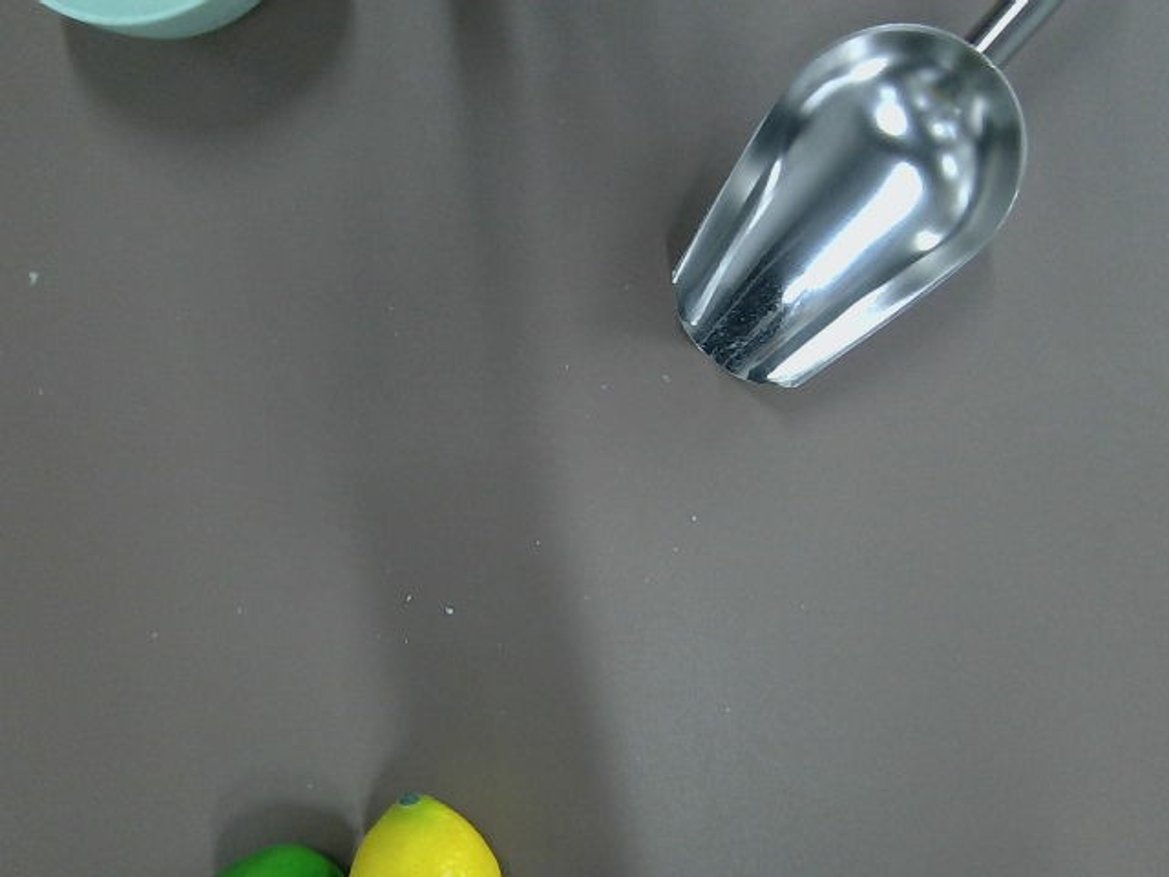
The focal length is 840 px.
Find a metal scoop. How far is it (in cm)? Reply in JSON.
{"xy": [879, 174], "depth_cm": 33.9}
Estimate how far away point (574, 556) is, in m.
0.379
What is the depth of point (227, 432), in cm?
38.9
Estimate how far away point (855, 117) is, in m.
0.338
